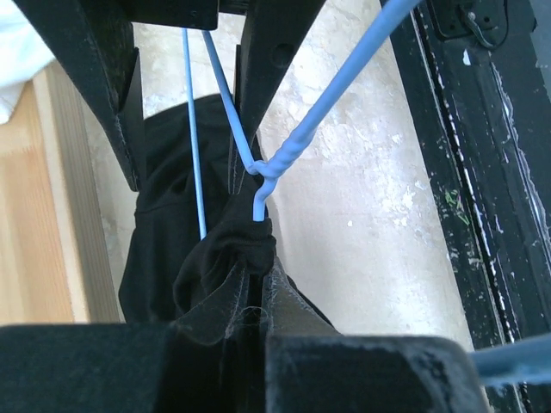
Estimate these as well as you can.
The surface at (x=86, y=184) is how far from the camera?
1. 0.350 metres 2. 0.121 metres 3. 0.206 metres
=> 1. 0.350 metres
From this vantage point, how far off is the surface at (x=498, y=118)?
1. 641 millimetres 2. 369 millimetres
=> 2. 369 millimetres
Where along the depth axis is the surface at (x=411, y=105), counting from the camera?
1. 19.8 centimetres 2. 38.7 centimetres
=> 2. 38.7 centimetres
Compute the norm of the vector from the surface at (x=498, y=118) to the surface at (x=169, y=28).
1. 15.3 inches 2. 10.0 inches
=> 1. 15.3 inches
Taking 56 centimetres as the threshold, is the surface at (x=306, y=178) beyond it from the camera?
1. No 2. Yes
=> 1. No
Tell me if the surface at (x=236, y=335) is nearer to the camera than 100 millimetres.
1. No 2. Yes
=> 2. Yes
